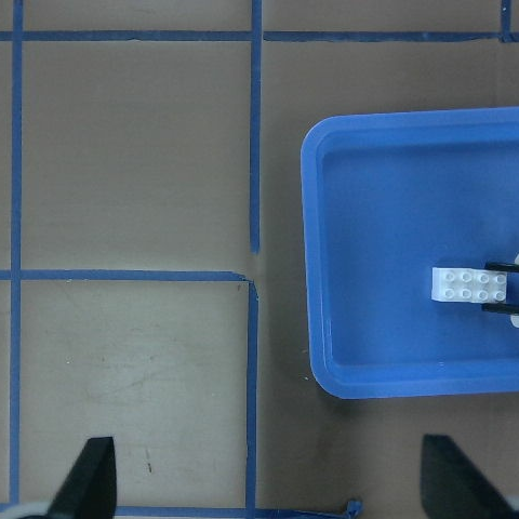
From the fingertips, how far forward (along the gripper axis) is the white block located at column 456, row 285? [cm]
32.3 centimetres
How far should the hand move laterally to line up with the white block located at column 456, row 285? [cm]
20.0 centimetres to the right
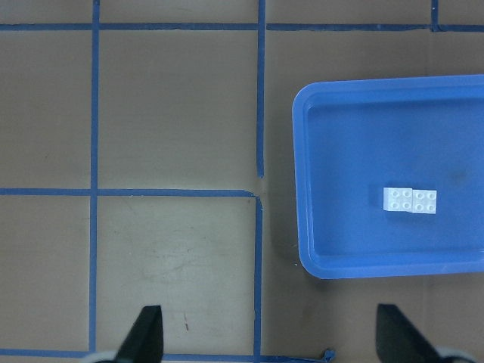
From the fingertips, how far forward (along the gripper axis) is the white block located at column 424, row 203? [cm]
32.3 centimetres
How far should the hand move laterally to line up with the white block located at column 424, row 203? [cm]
23.2 centimetres to the right
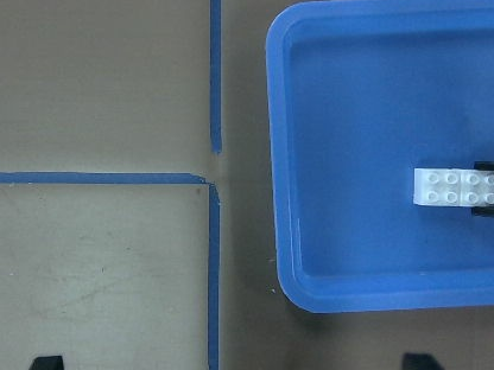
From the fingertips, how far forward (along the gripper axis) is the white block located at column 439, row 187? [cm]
32.2 centimetres
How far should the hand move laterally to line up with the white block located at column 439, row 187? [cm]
19.9 centimetres to the right
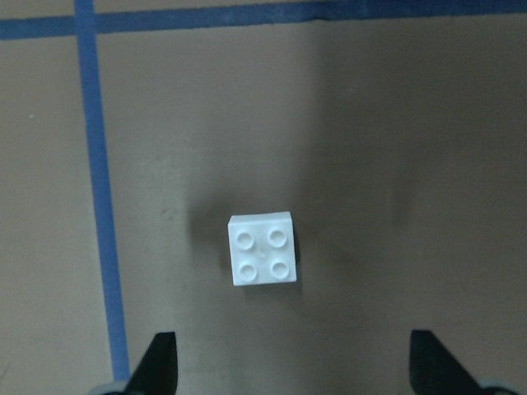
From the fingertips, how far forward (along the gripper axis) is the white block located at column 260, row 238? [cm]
3.7 centimetres
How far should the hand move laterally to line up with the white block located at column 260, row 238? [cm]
1.5 centimetres to the left
